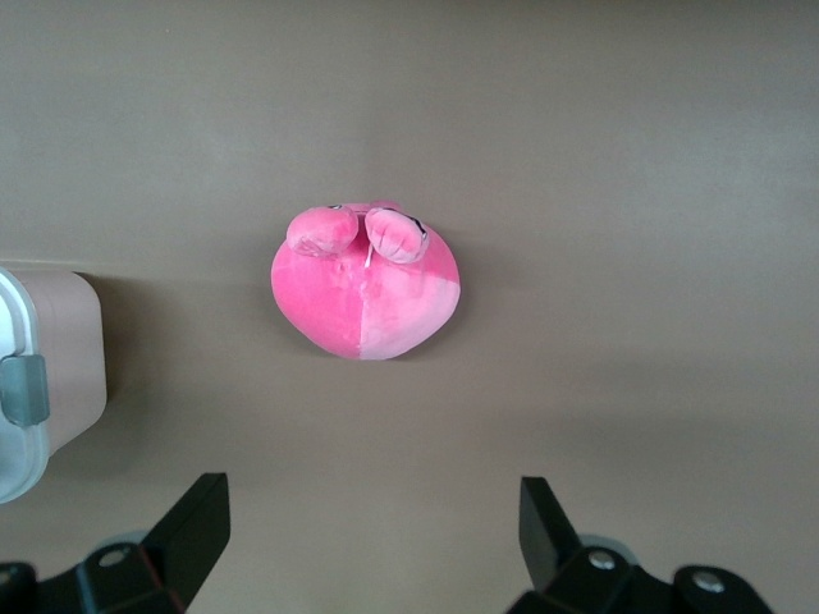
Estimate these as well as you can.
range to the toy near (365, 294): 43.4cm
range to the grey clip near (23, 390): 43.5cm
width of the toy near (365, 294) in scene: 18.7cm
